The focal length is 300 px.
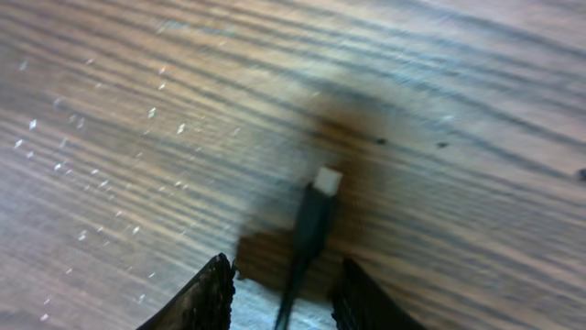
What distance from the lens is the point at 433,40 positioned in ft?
0.287

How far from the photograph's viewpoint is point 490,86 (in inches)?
3.37

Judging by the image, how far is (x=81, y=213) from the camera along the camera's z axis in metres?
0.117

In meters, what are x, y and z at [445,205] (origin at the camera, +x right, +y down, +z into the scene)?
(0.048, 0.013, 0.091)

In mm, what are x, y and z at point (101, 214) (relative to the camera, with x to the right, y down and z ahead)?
(-74, 20, 115)

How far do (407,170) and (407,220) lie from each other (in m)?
0.016

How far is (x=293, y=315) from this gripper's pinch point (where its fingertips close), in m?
0.020

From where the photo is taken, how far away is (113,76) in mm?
109

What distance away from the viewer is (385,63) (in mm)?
91

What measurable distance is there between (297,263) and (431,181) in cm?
5.1

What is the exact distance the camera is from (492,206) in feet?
0.289

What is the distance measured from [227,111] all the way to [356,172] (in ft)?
0.157

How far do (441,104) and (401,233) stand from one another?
4.1cm

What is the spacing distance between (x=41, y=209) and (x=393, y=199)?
0.451 feet

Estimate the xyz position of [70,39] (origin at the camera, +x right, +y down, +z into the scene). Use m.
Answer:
(-0.083, -0.047, 0.111)

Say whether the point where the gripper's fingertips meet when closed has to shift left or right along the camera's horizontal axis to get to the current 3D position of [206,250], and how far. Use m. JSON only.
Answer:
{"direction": "left", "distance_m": 0.030}

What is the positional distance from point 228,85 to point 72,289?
4.16 inches

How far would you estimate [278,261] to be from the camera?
0.337 ft

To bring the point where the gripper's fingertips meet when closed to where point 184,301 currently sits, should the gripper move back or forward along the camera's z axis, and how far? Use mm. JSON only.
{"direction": "back", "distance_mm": 31}

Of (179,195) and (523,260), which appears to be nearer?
(523,260)

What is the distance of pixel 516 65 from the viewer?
0.084m

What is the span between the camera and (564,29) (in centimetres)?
8.1

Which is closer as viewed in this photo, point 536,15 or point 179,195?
point 536,15

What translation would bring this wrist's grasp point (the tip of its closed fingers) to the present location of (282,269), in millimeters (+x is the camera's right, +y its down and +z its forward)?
(-3, 2, 8)
